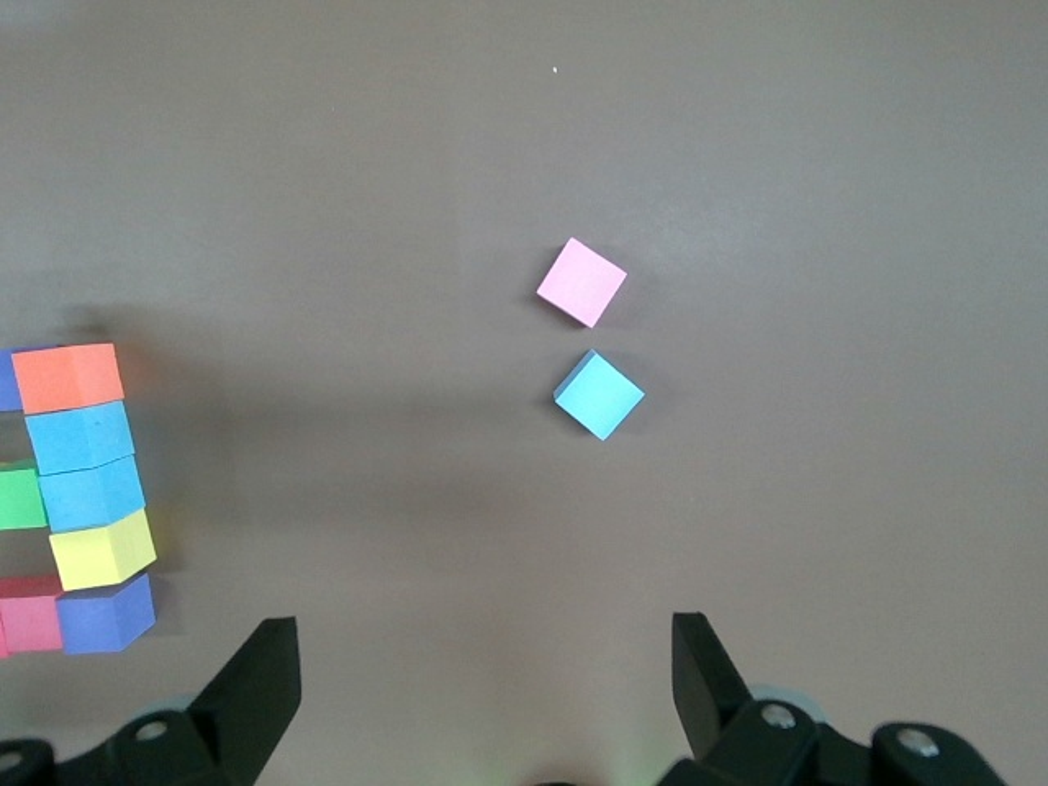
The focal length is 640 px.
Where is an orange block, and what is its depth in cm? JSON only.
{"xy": [67, 377], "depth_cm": 60.3}
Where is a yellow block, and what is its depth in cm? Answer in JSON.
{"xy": [103, 555], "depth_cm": 62.8}
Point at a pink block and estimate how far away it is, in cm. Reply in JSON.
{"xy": [580, 285], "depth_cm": 58.4}
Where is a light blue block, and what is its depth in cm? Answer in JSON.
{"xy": [85, 438], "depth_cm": 61.0}
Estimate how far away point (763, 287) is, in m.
0.629
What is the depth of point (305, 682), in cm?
71.3
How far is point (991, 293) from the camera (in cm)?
62.2
